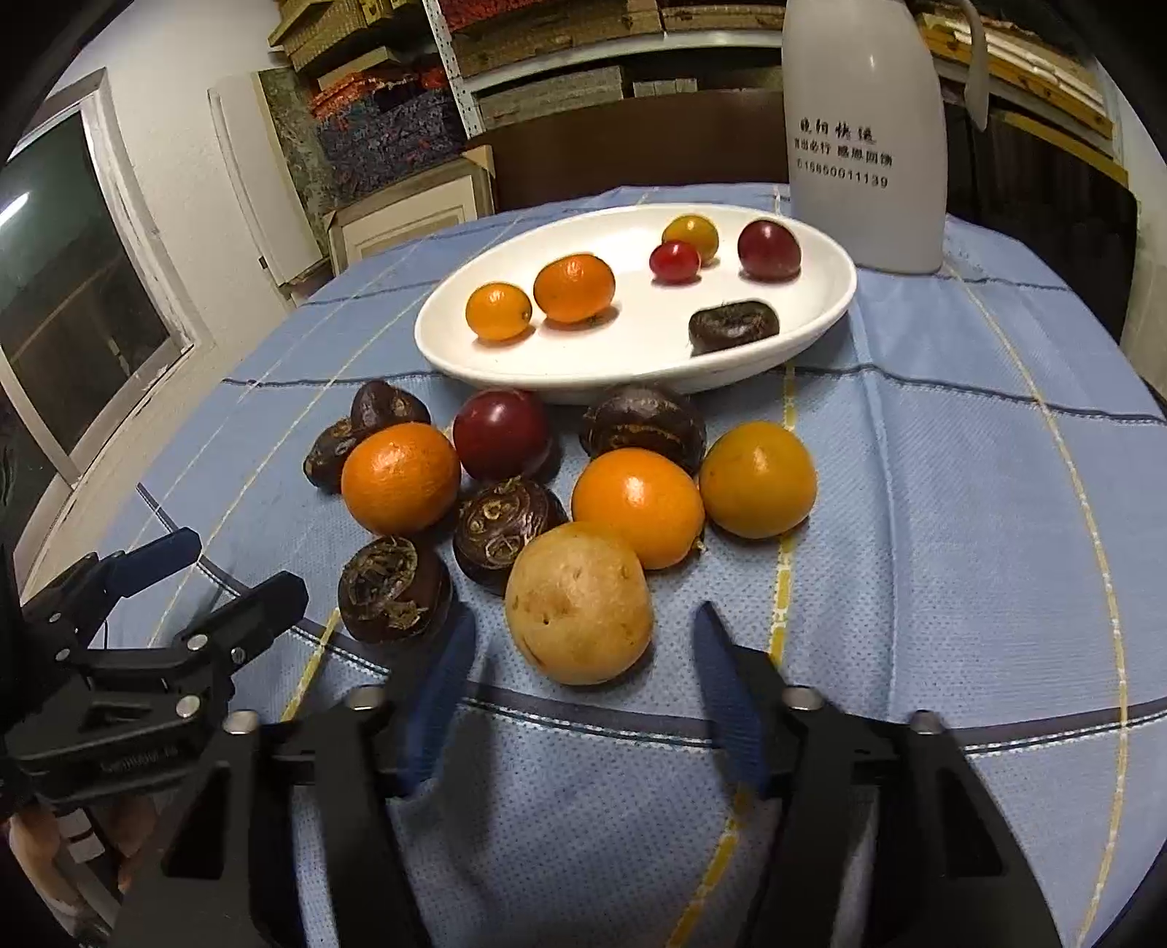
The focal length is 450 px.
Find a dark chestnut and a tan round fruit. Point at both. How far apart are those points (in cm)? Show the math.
Dark chestnut: at (512, 511), depth ≈ 14.1 cm
Tan round fruit: at (577, 591), depth ≈ 10.1 cm
Offset in the image plane ≈ 2.7 cm
Depth offset = 14.1 - 10.1 = 4.0 cm
Straight-line distance = √(offset in the image plane² + depth offset²) = √(2.7² + 4.0²) = 4.8 cm
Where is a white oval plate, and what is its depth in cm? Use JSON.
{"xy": [642, 343], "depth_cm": 21.9}
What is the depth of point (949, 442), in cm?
14.4
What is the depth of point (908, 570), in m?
0.118
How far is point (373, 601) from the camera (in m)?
0.129
